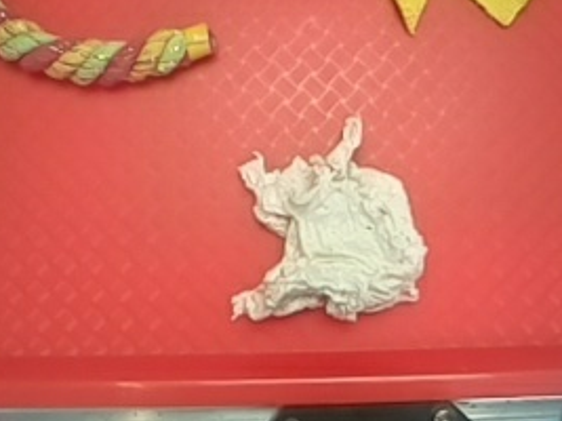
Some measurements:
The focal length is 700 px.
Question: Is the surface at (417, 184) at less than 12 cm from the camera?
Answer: no

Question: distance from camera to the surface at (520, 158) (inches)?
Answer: 11.3

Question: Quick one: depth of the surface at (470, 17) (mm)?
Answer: 292

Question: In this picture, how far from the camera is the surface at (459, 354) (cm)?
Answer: 27.9

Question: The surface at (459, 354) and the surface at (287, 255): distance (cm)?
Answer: 8.1

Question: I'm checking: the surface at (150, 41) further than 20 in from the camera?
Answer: no

